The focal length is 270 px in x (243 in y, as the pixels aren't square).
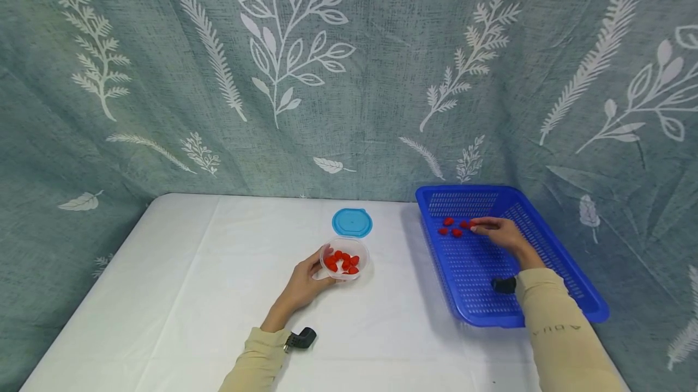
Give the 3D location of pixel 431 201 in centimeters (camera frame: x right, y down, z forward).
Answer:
(22.3, 1.7, 66.9)

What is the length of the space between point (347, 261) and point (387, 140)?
308 millimetres

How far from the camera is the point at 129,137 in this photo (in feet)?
1.897

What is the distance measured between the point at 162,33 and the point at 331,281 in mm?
547

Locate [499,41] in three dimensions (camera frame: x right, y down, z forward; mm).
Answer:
(247, -266, 420)

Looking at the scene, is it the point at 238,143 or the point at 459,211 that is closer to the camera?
the point at 238,143

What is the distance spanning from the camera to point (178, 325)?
19.73 inches

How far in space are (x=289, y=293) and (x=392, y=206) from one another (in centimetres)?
37.3

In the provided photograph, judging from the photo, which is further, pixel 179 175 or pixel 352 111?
pixel 179 175

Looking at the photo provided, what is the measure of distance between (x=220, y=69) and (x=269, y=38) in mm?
105

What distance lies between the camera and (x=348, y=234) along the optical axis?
67.2cm

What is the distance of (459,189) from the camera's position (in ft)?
2.183

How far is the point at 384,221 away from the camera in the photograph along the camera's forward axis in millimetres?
692

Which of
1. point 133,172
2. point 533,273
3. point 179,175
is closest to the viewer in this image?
point 533,273

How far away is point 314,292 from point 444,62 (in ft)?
1.682

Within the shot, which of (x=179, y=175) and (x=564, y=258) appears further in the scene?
(x=179, y=175)

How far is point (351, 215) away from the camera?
0.707 metres

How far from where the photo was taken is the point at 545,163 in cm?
56.8

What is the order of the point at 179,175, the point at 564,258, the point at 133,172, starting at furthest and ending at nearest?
the point at 179,175 → the point at 133,172 → the point at 564,258

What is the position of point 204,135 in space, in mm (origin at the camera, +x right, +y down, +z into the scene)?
(-286, -140, 566)

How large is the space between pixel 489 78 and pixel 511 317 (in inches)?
18.00

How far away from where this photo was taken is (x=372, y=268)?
0.600 meters

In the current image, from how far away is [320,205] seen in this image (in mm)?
747
